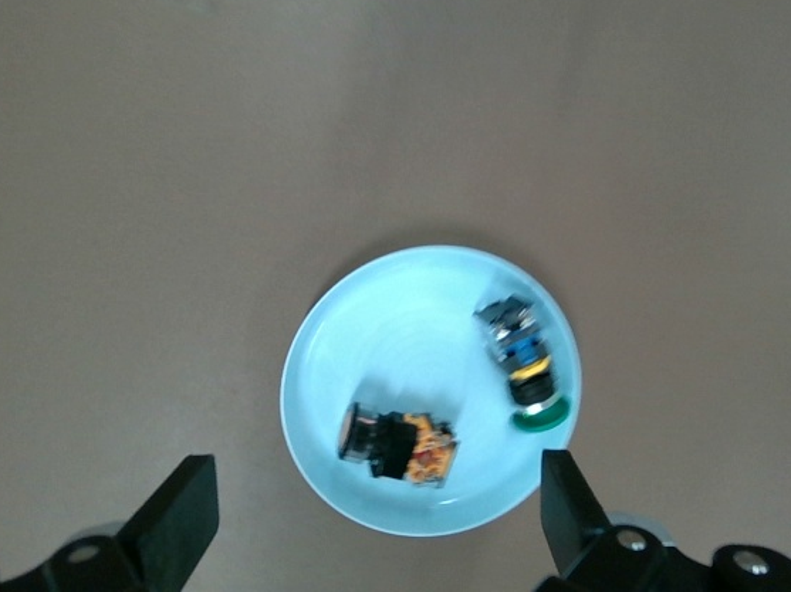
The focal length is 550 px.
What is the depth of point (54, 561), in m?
0.102
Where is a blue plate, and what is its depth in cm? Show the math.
Location: (391, 342)
Endpoints: (281, 391), (580, 391)
Size in the image = 580 - 281 = 299 px
Actual size ≈ 18.2 cm
Distance from the camera = focal length × actual size / size in the image = 550 × 18.2 / 299 = 33.5 cm
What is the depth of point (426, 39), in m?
0.326
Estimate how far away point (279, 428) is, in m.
0.345
